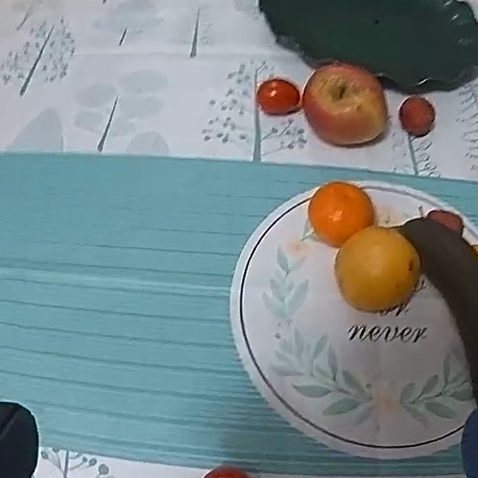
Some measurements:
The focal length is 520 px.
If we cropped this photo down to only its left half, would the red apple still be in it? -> no
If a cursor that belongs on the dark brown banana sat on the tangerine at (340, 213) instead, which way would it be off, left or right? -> left
